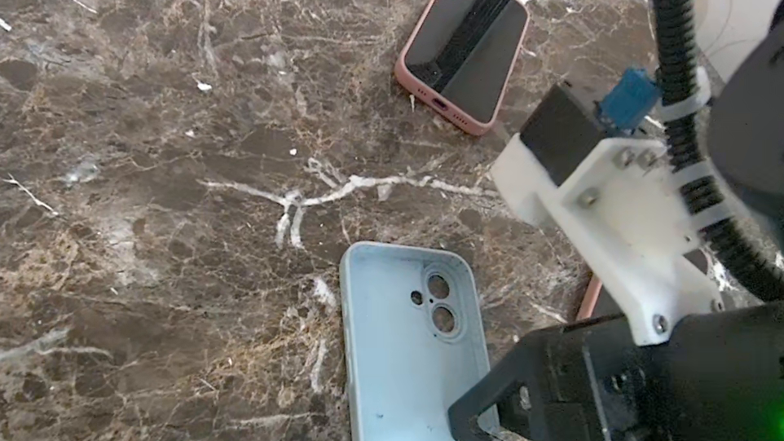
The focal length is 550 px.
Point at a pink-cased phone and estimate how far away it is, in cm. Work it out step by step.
Pixel: (466, 46)
Edges: (419, 19), (510, 72)
Size in pixels = sqrt((510 - 419)**2 + (72 - 19)**2) = 105 px
True size ~ 7.4 cm
Depth = focal length * true size / size in pixels = 550 * 7.4 / 105 = 38.8 cm
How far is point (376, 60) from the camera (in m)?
0.357
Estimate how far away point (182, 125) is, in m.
0.276
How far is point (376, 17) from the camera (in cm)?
37.4
